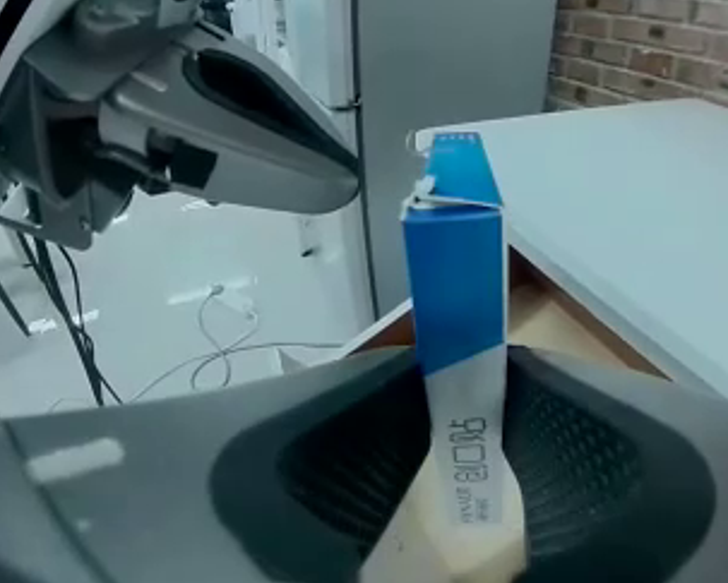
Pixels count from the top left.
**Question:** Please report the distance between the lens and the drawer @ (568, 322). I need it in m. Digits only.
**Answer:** 0.400

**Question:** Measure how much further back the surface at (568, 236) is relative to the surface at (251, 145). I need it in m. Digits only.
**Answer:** 0.053

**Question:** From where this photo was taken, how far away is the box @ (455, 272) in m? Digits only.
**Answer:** 0.089

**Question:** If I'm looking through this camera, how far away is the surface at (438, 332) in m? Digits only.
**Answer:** 0.100

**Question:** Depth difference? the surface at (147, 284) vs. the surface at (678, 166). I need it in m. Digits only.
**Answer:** 1.154

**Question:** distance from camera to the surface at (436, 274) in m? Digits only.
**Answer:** 0.091

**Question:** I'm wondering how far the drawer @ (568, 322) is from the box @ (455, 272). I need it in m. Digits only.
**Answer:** 0.383

